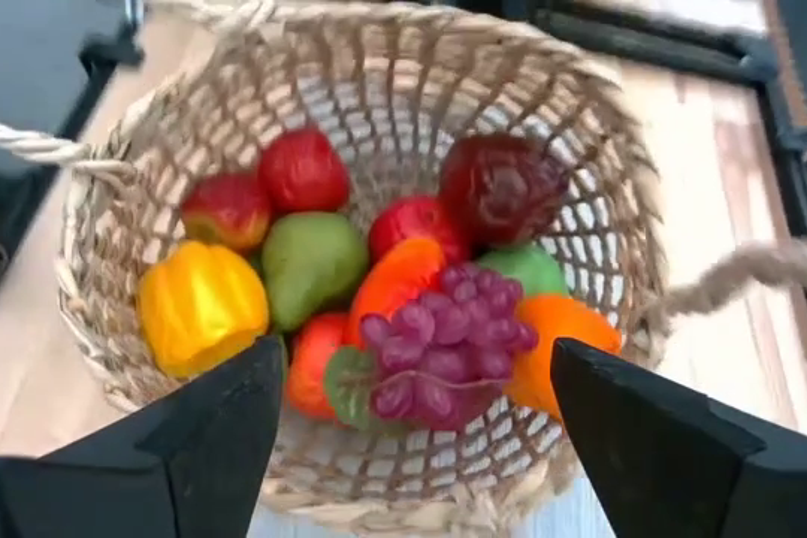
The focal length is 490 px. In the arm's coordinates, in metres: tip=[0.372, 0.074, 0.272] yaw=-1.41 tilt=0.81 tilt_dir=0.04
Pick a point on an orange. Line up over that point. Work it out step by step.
Orange: at (540, 320)
Where the gripper would land: (348, 456)
Error right in the image ≈ 0.103 m
Error up in the image ≈ 0.066 m
Image right, in the arm's axes = (cos(yaw), sin(yaw)) = (cos(-1.41), sin(-1.41)) = (0.160, -0.987)
Image up, in the arm's axes = (-sin(yaw), cos(yaw)) = (0.987, 0.160)
Move = error right × image right + error up × image up = 0.103 × (0.160, -0.987) + 0.066 × (0.987, 0.160) = (0.082, -0.091) m
Goal = tip + move = (0.372, 0.074) + (0.082, -0.091) = (0.454, -0.017) m
Length of the move = √(0.082² + (-0.091)²) = 0.122 m
Lined up before the move (within 0.02 m)? 0.122 ≥ 0.02, so no
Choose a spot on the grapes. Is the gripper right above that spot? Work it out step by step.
Grapes: at (435, 351)
Where the gripper would land: (348, 456)
Error right in the image ≈ 0.033 m
Error up in the image ≈ 0.038 m
Image right, in the arm's axes = (cos(yaw), sin(yaw)) = (cos(-1.41), sin(-1.41)) = (0.160, -0.987)
Image up, in the arm's axes = (-sin(yaw), cos(yaw)) = (0.987, 0.160)
Move = error right × image right + error up × image up = 0.033 × (0.160, -0.987) + 0.038 × (0.987, 0.160) = (0.043, -0.026) m
Goal = tip + move = (0.372, 0.074) + (0.043, -0.026) = (0.415, 0.048) m
Length of the move = √(0.043² + (-0.026)²) = 0.050 m
Lined up (within 0.02 m)? 0.050 ≥ 0.02, so no
